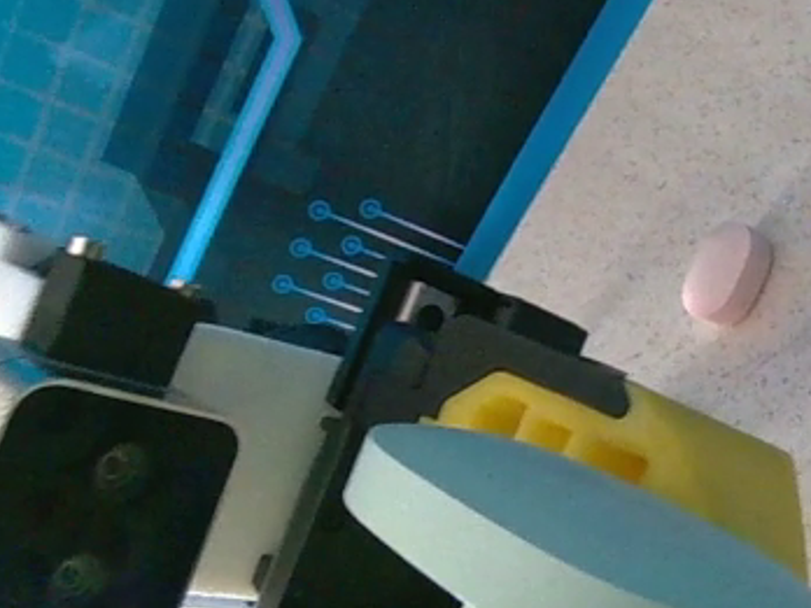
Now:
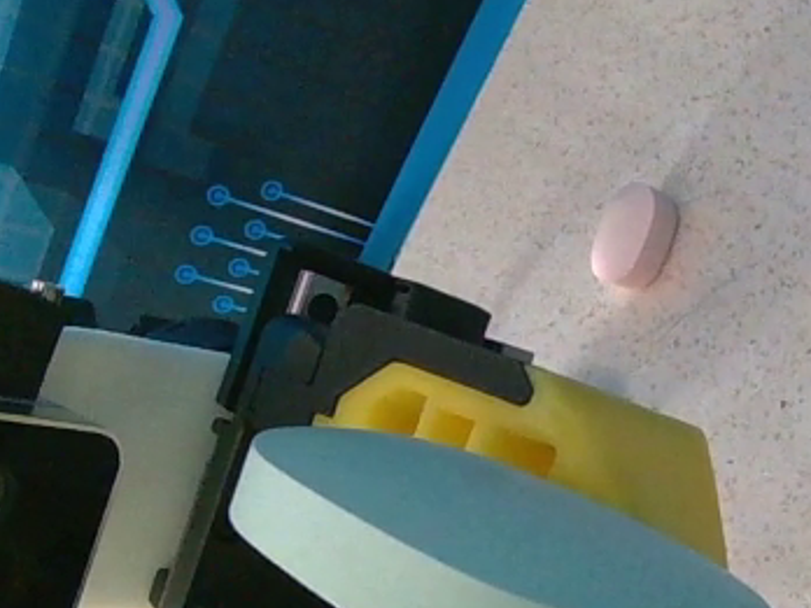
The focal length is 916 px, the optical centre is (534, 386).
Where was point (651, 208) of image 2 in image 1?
[746, 246]
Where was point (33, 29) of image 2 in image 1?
[164, 45]
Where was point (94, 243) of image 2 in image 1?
[200, 249]
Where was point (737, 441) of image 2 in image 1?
out of view
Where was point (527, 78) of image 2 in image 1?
[627, 113]
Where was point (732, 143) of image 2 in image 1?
out of view
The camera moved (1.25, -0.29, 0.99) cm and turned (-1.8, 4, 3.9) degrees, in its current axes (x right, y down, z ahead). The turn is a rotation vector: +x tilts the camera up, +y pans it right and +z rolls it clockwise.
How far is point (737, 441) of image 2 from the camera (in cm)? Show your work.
Same point in image 1: out of view, so can't triangulate
Estimated depth ≈ 46.1 cm
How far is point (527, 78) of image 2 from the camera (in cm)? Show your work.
Same point in image 1: (627, 113)
Lens distortion: small
Corrected for the turn = (627, 113) rotated by (1.8, -4, -3.9) degrees = (544, 79)
Disparity in x = 544 − 527 = 17 px
Pixels from centre = 544 − 534 = 10 px
Depth = (focal length × move right − pixels from centre × move ahead) / disparity = (916 × 1.25 − 10 × 0.99) / 17 = (1145 − 9.9) / 17 = 1135.1 / 17 = 66.8 cm
